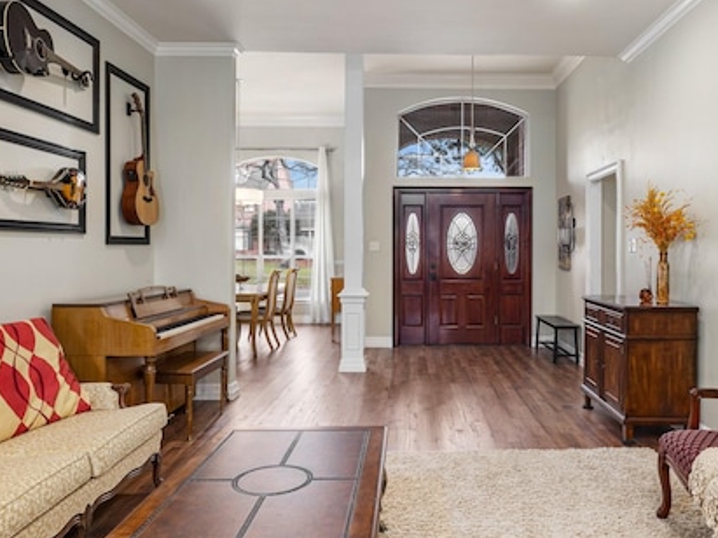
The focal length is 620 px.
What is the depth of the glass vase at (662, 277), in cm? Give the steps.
Opposite edges: (662, 250), (662, 305)
True size ≈ 36.3 cm
Apparent size = 305 − 250 = 55 px
Depth = focal length × true size ÷ apparent size = 620 × 36.3 ÷ 55 = 409.2 cm
